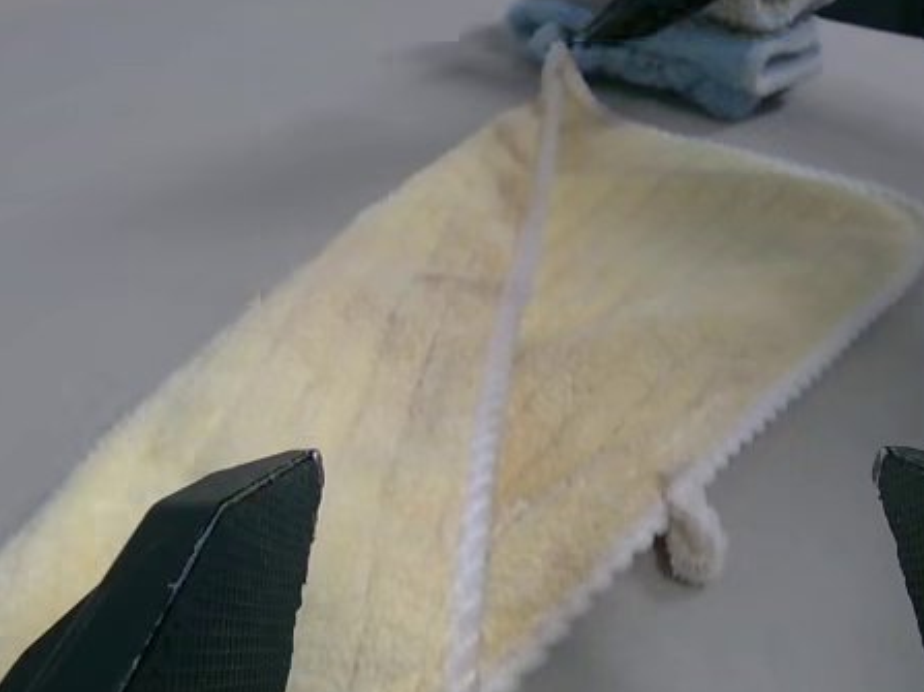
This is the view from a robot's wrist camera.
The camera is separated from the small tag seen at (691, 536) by 18.2 cm.
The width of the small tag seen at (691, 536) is 1.3 cm.
